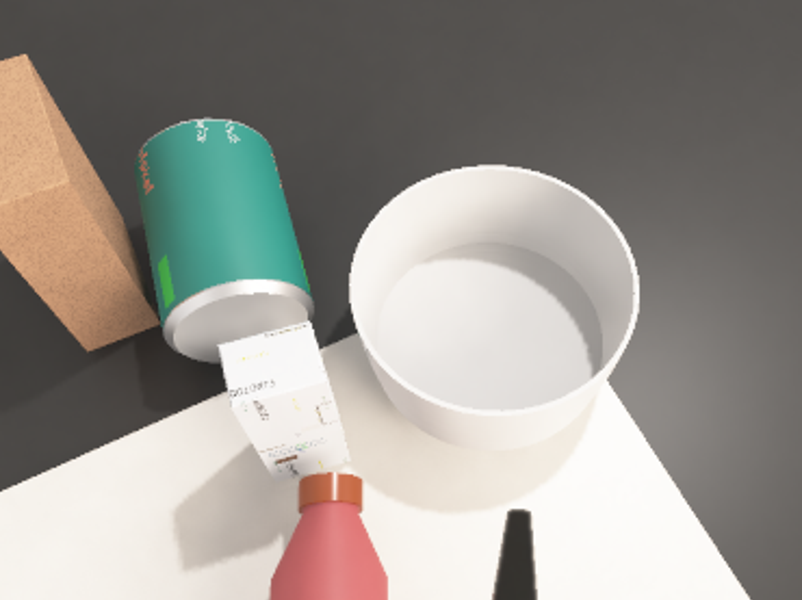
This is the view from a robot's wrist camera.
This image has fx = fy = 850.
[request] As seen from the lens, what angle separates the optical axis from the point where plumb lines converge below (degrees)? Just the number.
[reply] 30
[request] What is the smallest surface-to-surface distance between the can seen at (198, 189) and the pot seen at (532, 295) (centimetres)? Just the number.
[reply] 2.3
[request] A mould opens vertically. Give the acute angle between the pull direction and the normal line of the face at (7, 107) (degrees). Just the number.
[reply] 0
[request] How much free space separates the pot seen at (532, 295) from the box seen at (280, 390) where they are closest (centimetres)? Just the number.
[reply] 2.1
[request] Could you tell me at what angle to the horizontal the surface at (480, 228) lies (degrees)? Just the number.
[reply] 83
